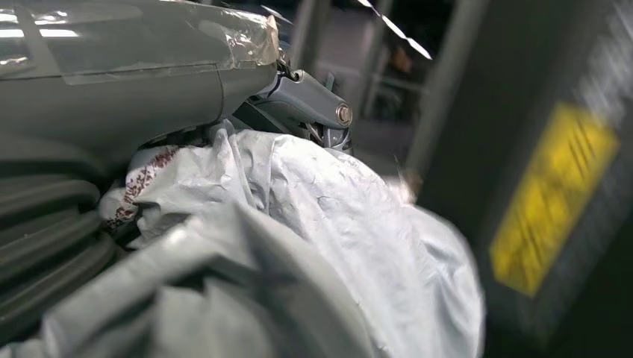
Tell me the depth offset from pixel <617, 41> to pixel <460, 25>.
0.029 metres
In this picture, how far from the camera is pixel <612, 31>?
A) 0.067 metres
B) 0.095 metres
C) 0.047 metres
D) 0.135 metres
D
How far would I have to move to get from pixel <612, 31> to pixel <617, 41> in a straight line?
0.005 metres
